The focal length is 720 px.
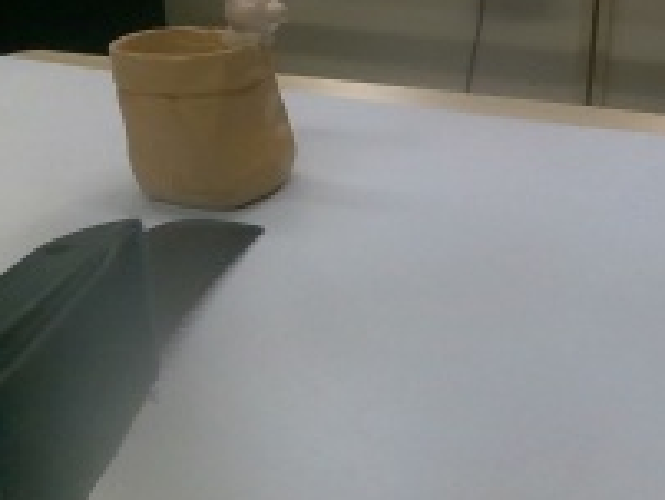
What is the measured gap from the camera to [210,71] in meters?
0.337

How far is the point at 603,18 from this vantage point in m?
1.419

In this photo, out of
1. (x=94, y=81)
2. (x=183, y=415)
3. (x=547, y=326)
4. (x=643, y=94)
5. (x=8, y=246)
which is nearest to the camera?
(x=183, y=415)

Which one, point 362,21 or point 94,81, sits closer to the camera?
point 94,81

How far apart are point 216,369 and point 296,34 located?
1.591m

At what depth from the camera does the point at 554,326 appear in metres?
0.261

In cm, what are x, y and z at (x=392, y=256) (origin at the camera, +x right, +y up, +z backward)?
(2.7, -0.3, -31.6)

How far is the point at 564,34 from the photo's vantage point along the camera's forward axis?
1.466 meters

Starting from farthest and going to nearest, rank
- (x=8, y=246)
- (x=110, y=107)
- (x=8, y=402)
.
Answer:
(x=110, y=107) → (x=8, y=246) → (x=8, y=402)

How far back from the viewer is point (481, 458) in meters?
0.211

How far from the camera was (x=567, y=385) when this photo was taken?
0.764 ft

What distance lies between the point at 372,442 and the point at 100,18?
4.881 ft

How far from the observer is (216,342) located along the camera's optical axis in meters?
0.273

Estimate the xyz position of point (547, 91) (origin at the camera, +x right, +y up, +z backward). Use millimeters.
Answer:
(483, 355, -1544)

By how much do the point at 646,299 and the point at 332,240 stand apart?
139 millimetres

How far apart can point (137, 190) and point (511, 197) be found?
7.72 inches

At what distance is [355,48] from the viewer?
1.692 m

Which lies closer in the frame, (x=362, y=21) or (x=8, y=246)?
(x=8, y=246)

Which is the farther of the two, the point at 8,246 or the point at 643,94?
the point at 643,94

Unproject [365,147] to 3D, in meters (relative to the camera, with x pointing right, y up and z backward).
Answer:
(0.021, 0.061, -0.426)

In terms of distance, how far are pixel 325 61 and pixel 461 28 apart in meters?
0.361

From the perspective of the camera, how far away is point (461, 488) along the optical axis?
20.3 cm

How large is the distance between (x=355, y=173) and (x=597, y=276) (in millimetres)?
155
